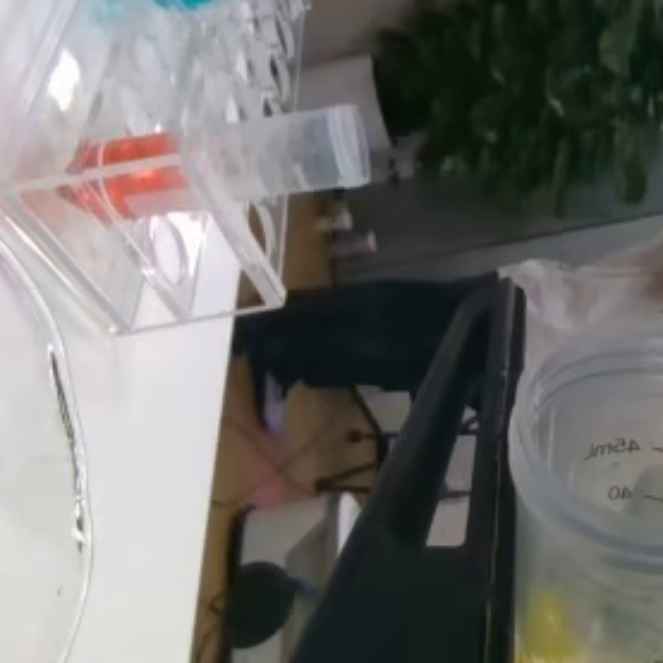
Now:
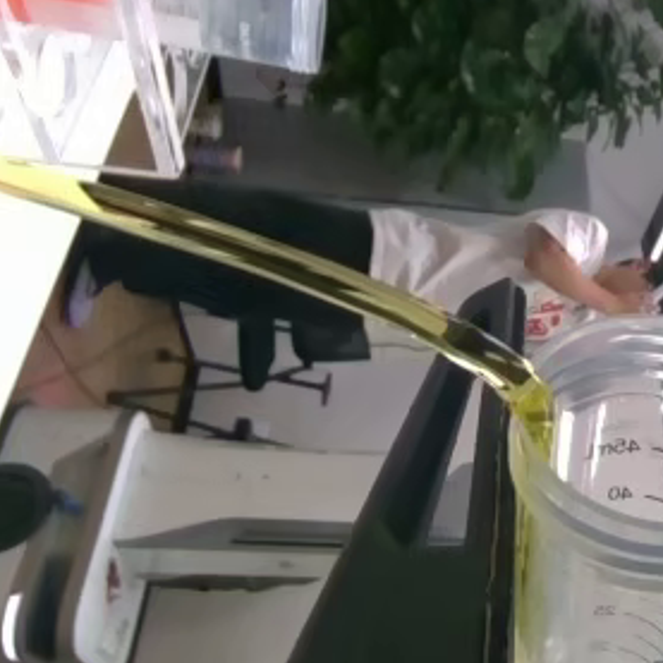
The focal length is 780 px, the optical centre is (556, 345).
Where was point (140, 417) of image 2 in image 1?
[346, 497]
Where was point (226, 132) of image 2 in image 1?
[356, 221]
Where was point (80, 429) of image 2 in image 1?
[299, 520]
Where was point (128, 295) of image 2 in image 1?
[311, 391]
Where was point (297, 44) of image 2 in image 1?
[344, 164]
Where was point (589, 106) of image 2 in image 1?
out of view
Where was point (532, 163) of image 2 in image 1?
[639, 164]
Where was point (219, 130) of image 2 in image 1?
[349, 221]
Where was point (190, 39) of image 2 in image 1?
[257, 190]
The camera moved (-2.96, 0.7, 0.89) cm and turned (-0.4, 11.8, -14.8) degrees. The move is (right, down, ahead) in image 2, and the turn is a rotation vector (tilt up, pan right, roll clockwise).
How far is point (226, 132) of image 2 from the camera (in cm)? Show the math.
Same point in image 1: (356, 221)
Lens distortion: small
With the camera's turn undone = (356, 221) rotated by (0.4, -11.8, 14.8) degrees = (218, 134)
Shift in x = 218 − 226 = -8 px, too small to triangulate
Depth by eye ≈ 325.2 cm
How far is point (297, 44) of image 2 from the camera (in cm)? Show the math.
Same point in image 1: (344, 164)
Lens distortion: small
With the camera's turn undone = (344, 164) rotated by (0.4, -11.8, 14.8) degrees = (220, 71)
Shift in x = 220 − 297 = -77 px
Pixels from centre = 220 − 556 = -336 px
Depth = (focal length × move right − pixels from centre × move ahead) ÷ shift = (780 × (-2.96) − (-336) × 0.89) ÷ (-77) = (-2308.8 − (-299.04)) ÷ (-77) = -2009.76 ÷ (-77) = 26.1 cm
